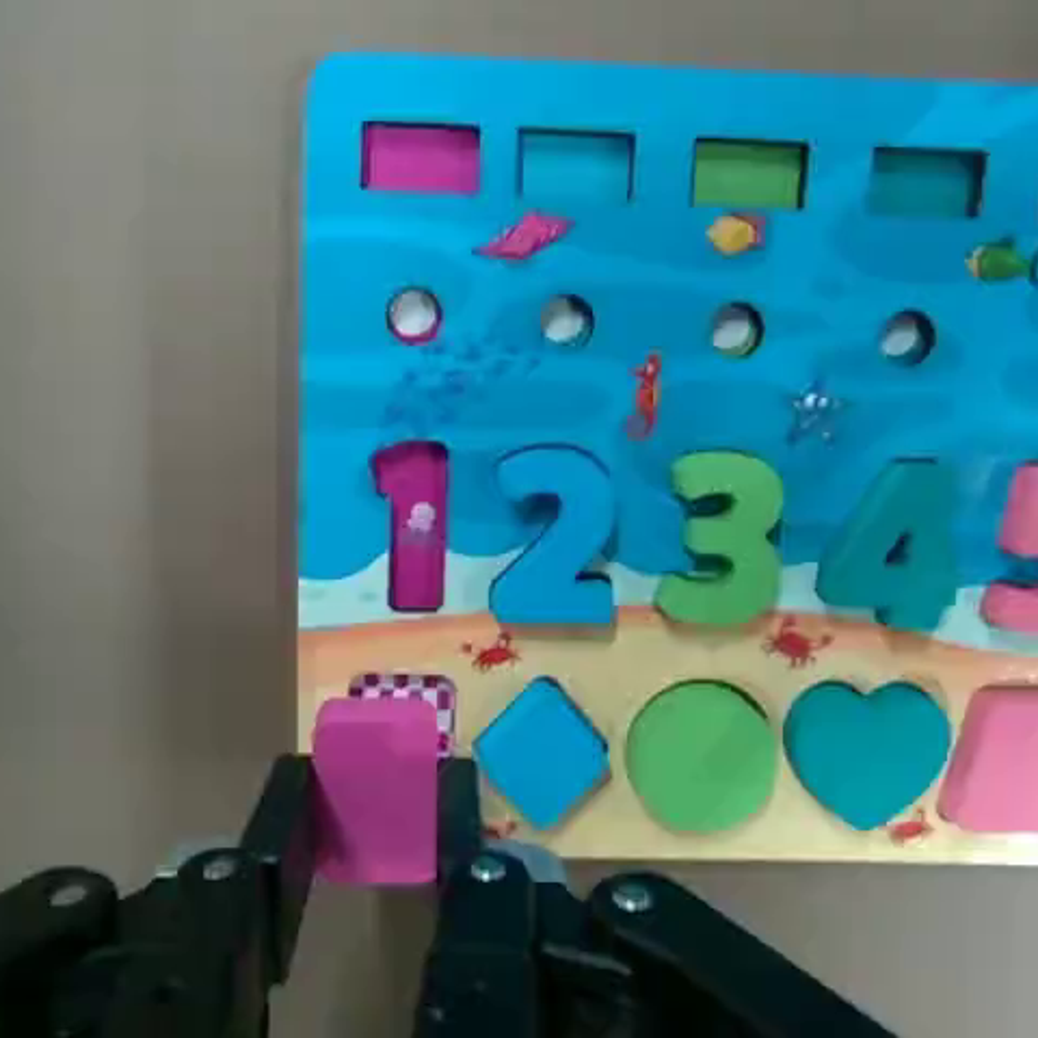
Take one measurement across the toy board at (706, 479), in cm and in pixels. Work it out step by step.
Physical span ≈ 18.8 cm
Opposite edges: (701, 856), (713, 71)
Apparent span = √((713 - 701)² + (856 - 71)²) = 785 px
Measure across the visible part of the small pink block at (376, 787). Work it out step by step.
Physical span ≈ 3.3 cm
Opposite edges: (376, 699), (376, 883)
Apparent span = 883 - 699 = 184 px
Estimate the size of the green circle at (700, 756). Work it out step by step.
Physical span ≈ 3.8 cm
Opposite edges: (700, 680), (700, 831)
Apparent span = 831 - 680 = 151 px
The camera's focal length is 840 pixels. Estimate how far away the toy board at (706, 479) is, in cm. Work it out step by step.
Depth = focal length × physical span / apparent span = 840 × 18.8 / 785 = 20.1 cm
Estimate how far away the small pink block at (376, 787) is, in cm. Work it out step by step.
Depth = focal length × physical span / apparent span = 840 × 3.3 / 184 = 15.1 cm
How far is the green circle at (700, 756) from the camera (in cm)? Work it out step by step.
Depth = focal length × physical span / apparent span = 840 × 3.8 / 151 = 21.1 cm
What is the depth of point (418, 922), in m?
0.217
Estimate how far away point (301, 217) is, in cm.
19.2
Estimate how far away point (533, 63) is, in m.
0.186
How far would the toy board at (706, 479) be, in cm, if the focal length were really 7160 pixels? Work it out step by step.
Depth = focal length × physical span / apparent span = 7160 × 18.8 / 785 = 171.5 cm
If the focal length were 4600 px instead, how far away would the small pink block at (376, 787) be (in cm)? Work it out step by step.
Depth = focal length × physical span / apparent span = 4600 × 3.3 / 184 = 82.5 cm
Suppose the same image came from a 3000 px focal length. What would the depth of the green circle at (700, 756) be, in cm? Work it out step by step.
Depth = focal length × physical span / apparent span = 3000 × 3.8 / 151 = 75.5 cm
